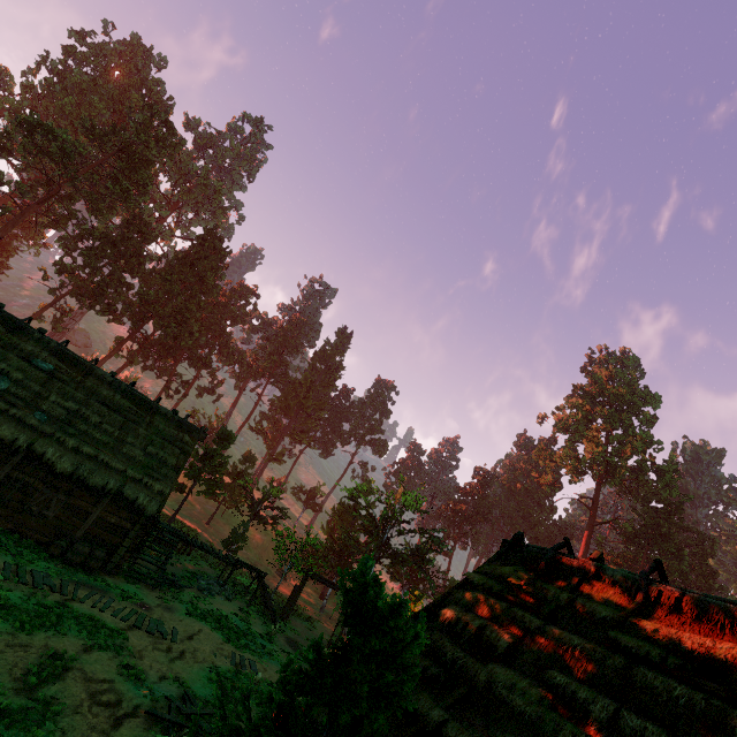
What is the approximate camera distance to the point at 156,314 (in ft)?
142

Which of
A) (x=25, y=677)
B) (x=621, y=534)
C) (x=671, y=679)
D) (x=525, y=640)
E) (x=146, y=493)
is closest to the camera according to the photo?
(x=671, y=679)

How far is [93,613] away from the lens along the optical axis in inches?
517

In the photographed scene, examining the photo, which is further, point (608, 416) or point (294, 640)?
point (608, 416)

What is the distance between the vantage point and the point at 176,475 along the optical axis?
20.2 meters

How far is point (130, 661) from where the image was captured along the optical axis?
11.6 meters

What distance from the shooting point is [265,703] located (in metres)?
4.31

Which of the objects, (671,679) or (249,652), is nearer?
(671,679)

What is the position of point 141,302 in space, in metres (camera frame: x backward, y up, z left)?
(-41.50, 7.46, 25.61)

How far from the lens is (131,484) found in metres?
18.1

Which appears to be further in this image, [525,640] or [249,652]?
[249,652]

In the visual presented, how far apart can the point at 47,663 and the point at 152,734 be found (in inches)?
133

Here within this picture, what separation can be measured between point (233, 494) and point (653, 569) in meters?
39.3

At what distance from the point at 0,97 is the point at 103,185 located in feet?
102

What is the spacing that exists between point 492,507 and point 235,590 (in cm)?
5171

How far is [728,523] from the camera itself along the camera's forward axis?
236ft

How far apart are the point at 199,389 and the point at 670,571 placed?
2518 inches

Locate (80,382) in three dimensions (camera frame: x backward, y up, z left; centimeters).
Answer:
(-1991, -78, 1558)

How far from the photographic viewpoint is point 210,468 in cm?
3306

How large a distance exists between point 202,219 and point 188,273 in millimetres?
19039

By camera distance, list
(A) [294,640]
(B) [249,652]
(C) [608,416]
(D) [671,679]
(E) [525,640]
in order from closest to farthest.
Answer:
(D) [671,679], (E) [525,640], (B) [249,652], (A) [294,640], (C) [608,416]

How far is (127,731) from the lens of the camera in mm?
8836

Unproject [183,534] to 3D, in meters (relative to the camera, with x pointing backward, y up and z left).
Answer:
(-22.30, -10.07, 11.18)
